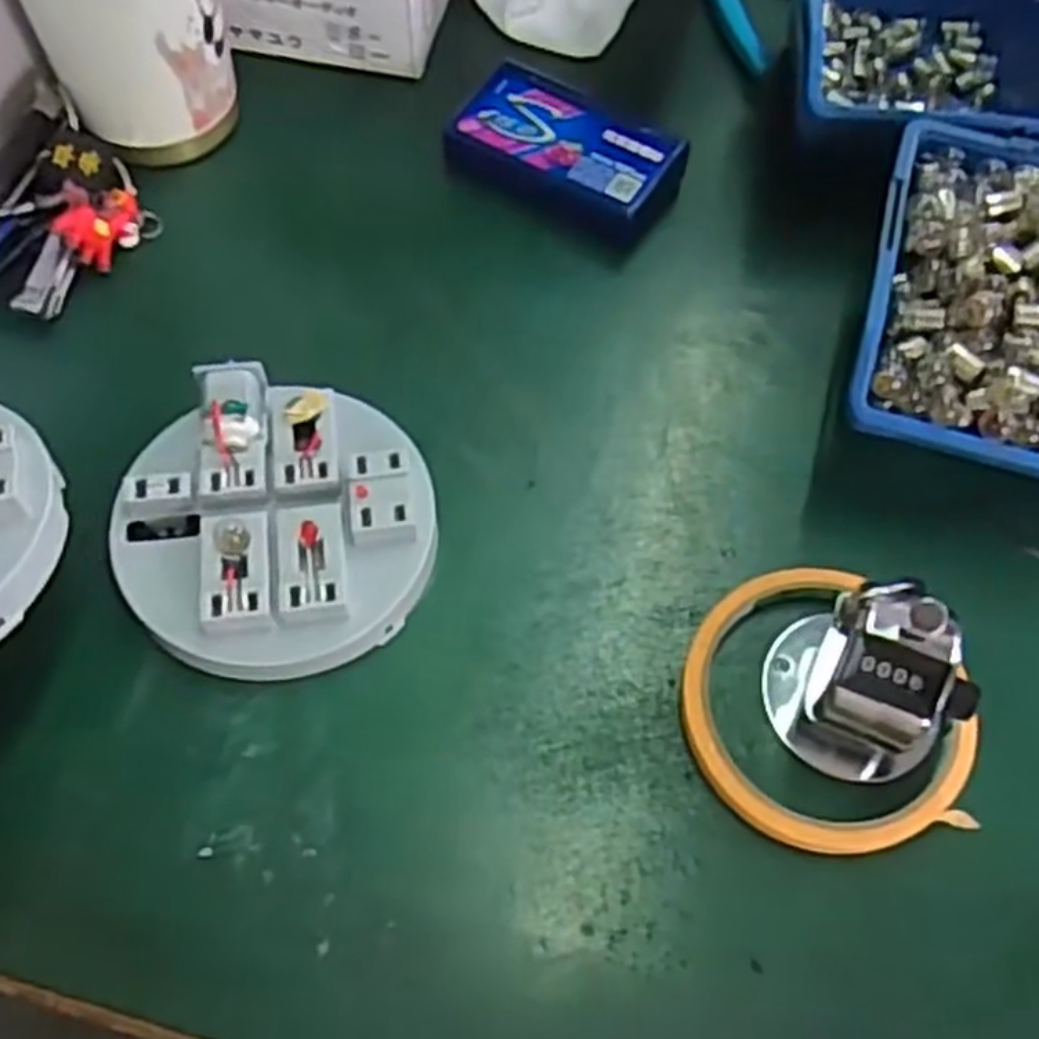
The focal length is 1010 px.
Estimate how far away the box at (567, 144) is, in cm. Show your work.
Edges: (465, 103), (670, 203)
True size ≈ 9.5 cm
Size in pixels = √((670 - 465)² + (203 - 103)²) = 228 px
Depth = focal length · true size / size in pixels = 1010 · 9.5 / 228 = 42.1 cm
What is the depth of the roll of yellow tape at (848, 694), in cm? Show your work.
Edges: (680, 711), (977, 711)
True size ≈ 9.4 cm
Size in pixels = 977 - 680 = 297 px
Depth = focal length · true size / size in pixels = 1010 · 9.4 / 297 = 32.0 cm
